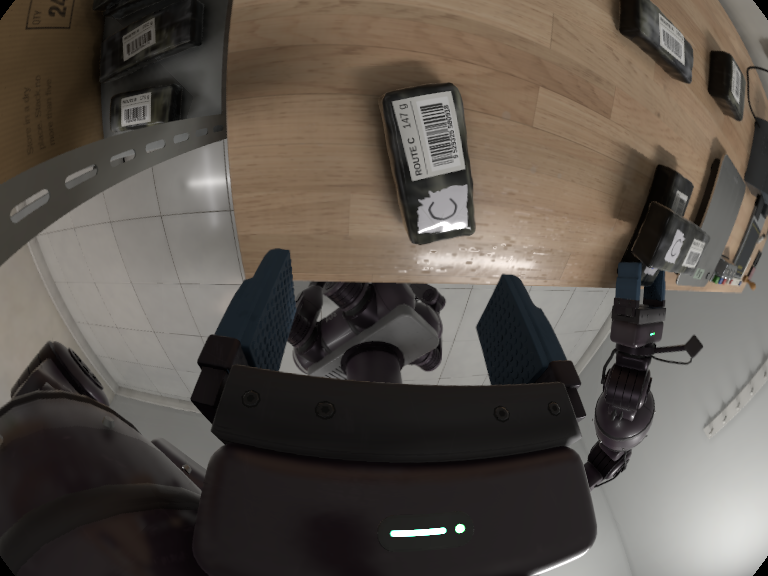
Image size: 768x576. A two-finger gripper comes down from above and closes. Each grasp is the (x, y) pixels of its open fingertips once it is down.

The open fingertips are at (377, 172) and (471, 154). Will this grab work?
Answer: Yes

